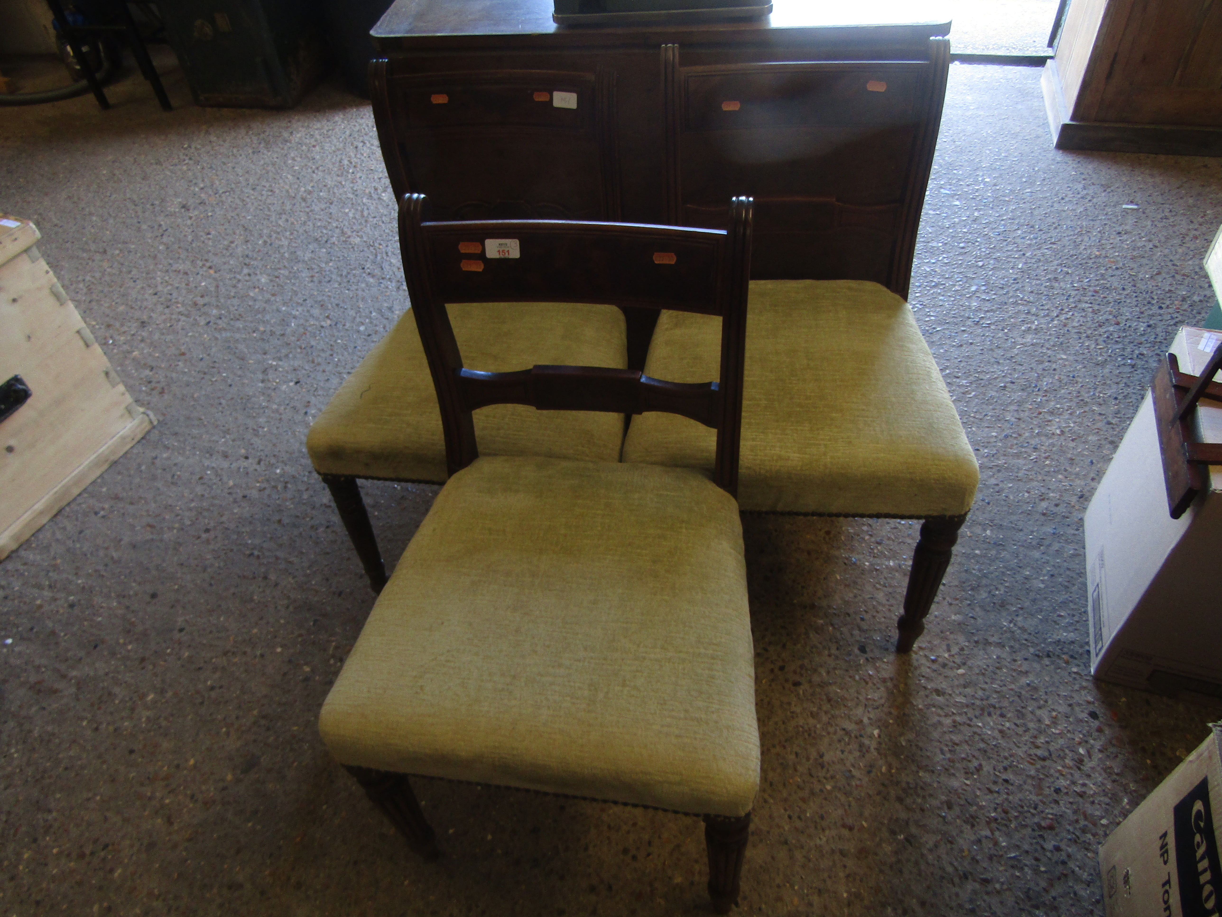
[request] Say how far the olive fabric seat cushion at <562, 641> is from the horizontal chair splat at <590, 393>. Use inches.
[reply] About 12.7in apart.
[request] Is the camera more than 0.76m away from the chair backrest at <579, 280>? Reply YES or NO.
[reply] YES.
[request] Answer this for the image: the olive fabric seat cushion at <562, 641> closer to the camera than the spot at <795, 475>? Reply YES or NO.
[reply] YES.
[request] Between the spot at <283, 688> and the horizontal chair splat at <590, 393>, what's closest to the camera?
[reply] Pretty sure it's the horizontal chair splat at <590, 393>.
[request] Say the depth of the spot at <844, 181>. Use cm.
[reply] Around 158.0cm.
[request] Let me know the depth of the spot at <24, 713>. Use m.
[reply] 1.626m, roughly.
